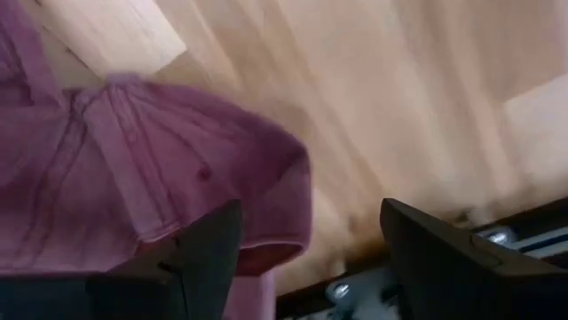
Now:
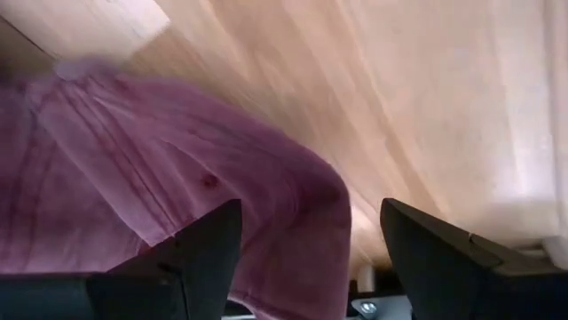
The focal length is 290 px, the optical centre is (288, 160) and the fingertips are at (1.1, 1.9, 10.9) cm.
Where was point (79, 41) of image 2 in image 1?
[119, 62]
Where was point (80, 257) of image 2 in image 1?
[84, 249]
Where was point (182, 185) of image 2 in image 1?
[182, 178]
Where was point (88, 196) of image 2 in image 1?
[104, 189]
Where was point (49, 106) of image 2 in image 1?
[94, 103]
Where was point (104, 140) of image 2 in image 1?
[128, 132]
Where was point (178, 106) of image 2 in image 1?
[188, 102]
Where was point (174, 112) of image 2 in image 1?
[184, 106]
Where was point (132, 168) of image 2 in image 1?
[147, 158]
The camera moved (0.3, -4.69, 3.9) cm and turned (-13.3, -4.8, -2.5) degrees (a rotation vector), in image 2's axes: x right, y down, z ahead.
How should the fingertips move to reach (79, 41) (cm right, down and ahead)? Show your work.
In image 1: (119, 62)
Lens distortion: small
Corrected for the turn = (119, 62) rotated by (13.3, 4.8, 2.5) degrees = (139, -22)
Disparity in y = -22 - 41 = -63 px
Pixels from centre = -22 - 160 = -182 px
Depth = (focal length * move down - pixels from centre * move ahead) / disparity = (290 * (-4.69) - (-182) * 3.9) / (-63) = (-1360.1 - (-709.8)) / (-63) = -650.3 / (-63) = 10.3 cm
Right of the camera ≈ -7.6 cm
Down from the camera ≈ -4.3 cm
From the fingertips = (right, down, depth) - fingertips = (-7.6, -4.3, 10.3) - (1.1, 1.9, 10.9) = (-8.7, -6.2, -0.6) cm
Between the fingers? no
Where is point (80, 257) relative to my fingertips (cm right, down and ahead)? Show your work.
In image 1: (84, 249)
Lens distortion: small
Corrected for the turn = (84, 249) rotated by (13.3, 4.8, 2.5) degrees = (123, 169)
Disparity in y = 169 - 257 = -88 px
Pixels from centre = 169 - 160 = 9 px
Depth = (focal length * move down - pixels from centre * move ahead) / disparity = (290 * (-4.69) - 9 * 3.9) / (-88) = (-1360.1 - 35.1) / (-88) = -1395.2 / (-88) = 15.9 cm
Right of the camera ≈ -11.6 cm
Down from the camera ≈ 5.4 cm
From the fingertips = (right, down, depth) - fingertips = (-11.6, 5.4, 15.9) - (1.1, 1.9, 10.9) = (-12.7, 3.5, 5.0) cm
Between the fingers? no
